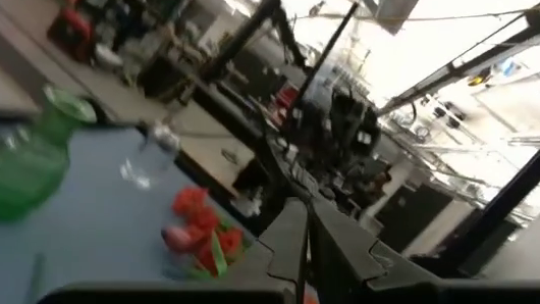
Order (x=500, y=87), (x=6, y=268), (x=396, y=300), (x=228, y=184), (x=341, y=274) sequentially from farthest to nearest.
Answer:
(x=500, y=87)
(x=228, y=184)
(x=6, y=268)
(x=341, y=274)
(x=396, y=300)

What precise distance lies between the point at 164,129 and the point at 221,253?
0.775ft

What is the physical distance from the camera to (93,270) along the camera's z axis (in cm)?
35.2

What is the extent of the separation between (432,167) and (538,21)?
220.6 centimetres

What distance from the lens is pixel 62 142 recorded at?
1.092 feet

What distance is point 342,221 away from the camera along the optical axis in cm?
8.5

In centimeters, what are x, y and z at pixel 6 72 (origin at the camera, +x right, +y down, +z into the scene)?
(-188.5, -56.5, 238.7)

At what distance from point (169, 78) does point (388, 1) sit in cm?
291.0

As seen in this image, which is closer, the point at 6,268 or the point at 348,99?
the point at 6,268

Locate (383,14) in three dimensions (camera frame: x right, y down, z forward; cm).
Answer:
(140.9, -169.9, 405.5)

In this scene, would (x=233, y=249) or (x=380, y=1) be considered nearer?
(x=233, y=249)

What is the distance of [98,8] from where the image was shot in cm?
419.8

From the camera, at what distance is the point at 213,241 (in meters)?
0.478

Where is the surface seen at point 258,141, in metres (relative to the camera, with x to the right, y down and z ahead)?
(-0.039, -0.035, 1.109)

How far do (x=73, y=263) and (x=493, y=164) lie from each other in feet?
17.033

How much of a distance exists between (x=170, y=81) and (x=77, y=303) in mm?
4629

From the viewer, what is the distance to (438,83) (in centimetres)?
415.9

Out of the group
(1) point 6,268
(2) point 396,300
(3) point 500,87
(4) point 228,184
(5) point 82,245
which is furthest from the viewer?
(3) point 500,87

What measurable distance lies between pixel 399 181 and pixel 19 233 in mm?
4761

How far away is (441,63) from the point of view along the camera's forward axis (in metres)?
4.102

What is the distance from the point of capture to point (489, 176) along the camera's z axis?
174.69 inches

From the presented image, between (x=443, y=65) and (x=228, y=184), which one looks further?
(x=443, y=65)

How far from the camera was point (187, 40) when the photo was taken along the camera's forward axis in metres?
4.366
